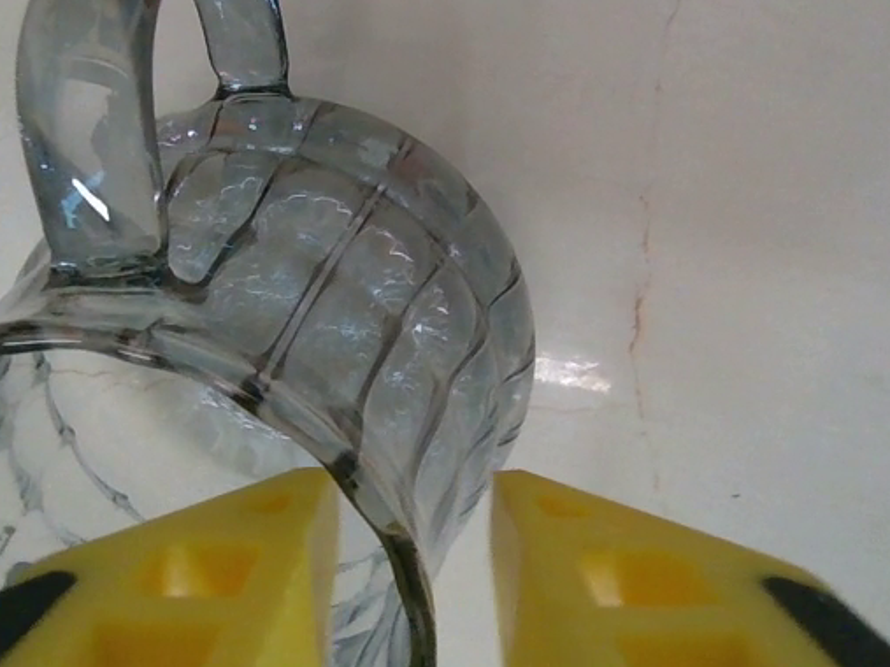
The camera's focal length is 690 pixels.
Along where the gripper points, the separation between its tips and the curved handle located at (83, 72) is 7 mm.
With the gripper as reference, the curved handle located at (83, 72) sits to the left.
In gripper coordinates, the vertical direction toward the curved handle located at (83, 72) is up.
